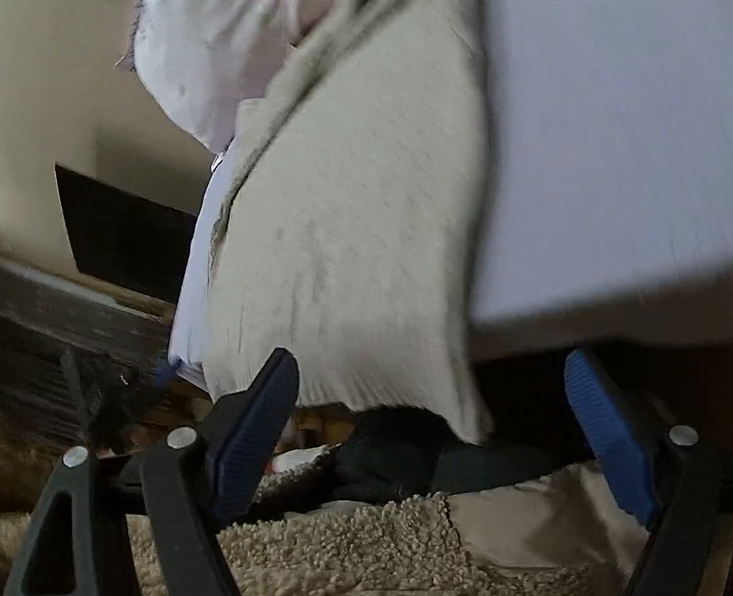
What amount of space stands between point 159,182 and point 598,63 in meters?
1.434

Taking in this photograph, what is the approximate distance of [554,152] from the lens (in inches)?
4.79

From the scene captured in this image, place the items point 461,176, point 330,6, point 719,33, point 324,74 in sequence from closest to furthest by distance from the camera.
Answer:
point 719,33 < point 461,176 < point 324,74 < point 330,6

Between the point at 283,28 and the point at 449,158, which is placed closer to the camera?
the point at 449,158

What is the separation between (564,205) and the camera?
0.116 m

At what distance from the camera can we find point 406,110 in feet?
0.591

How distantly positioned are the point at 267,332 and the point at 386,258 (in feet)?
0.398

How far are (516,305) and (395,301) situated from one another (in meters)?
0.049

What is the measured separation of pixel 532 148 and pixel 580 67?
38mm

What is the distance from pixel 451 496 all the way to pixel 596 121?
219 millimetres

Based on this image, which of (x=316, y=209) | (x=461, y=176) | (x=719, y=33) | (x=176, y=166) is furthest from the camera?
(x=176, y=166)

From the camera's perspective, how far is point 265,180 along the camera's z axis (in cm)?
35.4

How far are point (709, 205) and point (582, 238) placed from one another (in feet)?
0.134

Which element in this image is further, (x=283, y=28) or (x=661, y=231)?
(x=283, y=28)

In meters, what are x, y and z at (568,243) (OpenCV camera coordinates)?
(0.061, -0.016, 0.113)

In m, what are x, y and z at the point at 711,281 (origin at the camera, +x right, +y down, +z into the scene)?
(0.091, -0.002, 0.081)

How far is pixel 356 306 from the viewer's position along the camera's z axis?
0.180 m

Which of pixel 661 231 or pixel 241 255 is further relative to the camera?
pixel 241 255

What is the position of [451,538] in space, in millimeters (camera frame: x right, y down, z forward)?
(43, 143, 208)

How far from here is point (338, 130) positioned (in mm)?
239

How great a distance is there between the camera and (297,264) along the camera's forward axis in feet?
0.776

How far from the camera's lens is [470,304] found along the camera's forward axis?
0.456 feet

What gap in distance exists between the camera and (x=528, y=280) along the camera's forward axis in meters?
0.123
